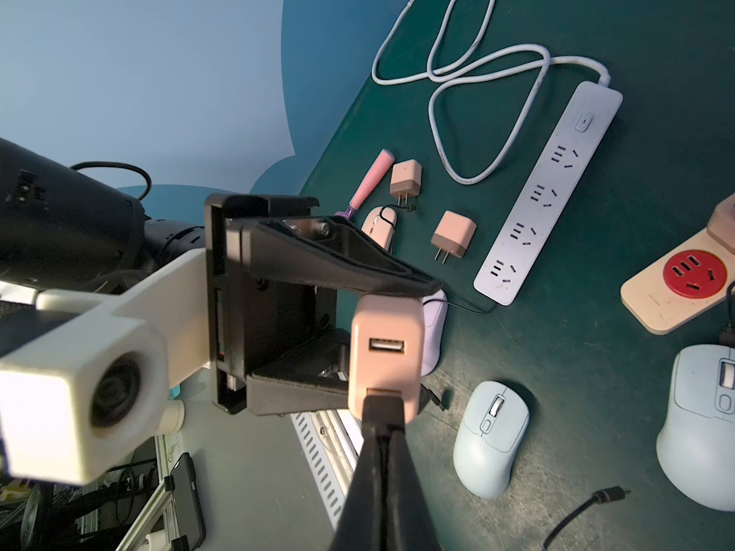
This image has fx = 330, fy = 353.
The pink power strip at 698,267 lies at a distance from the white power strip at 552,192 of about 132 mm.
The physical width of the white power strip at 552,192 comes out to 45 mm.
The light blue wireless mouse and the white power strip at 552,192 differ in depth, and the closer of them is the light blue wireless mouse.
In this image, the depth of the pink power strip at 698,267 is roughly 263 mm.
